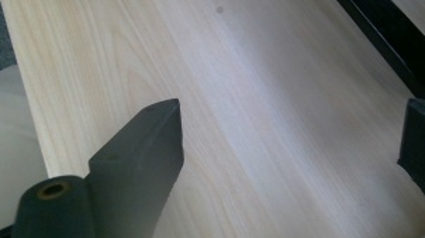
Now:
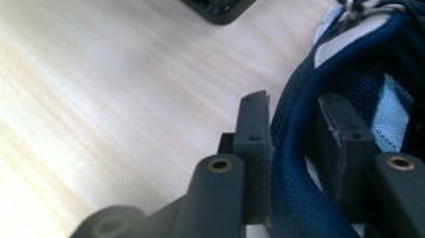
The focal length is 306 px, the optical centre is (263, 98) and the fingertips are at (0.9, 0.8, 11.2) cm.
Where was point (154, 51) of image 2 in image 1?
[366, 118]
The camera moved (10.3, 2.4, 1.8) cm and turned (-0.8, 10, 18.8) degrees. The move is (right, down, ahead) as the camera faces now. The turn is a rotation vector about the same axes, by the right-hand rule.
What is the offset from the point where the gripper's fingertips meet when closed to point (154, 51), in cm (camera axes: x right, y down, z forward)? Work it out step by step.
Same point in image 1: (366, 118)
Lens distortion: small
Without the rotation = (366, 118) rotated by (0.8, -10, -18.8) degrees = (310, 89)
Disparity in x = 310 - 154 = 156 px
Pixels from centre = 310 - 263 = 47 px
Depth = (focal length * move right - pixels from centre * move ahead) / disparity = (306 * 10.3 - 47 * 1.8) / 156 = (3151.8 - 84.6) / 156 = 3067.2 / 156 = 19.7 cm
Right of the camera = (x - centre x) * depth / focal length = (154 - 263) * 19.7 / 306 = -7.0 cm
Down from the camera = (y - centre y) * depth / focal length = (51 - 98) * 19.7 / 306 = -3.0 cm
Offset = (right, down, depth) - fingertips = (-7.0, -3.0, 19.7) - (0.9, 0.8, 11.2) = (-7.9, -3.8, 8.5) cm
Would closing now pinch that exact spot? no
